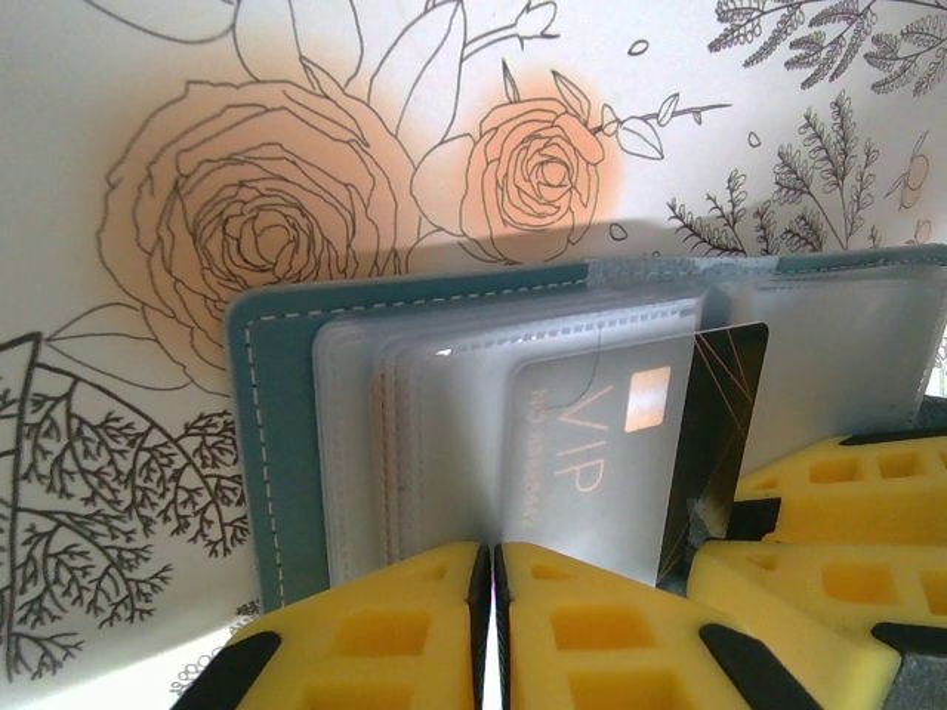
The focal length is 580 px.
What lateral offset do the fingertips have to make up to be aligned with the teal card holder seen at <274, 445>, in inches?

1.2 in left.

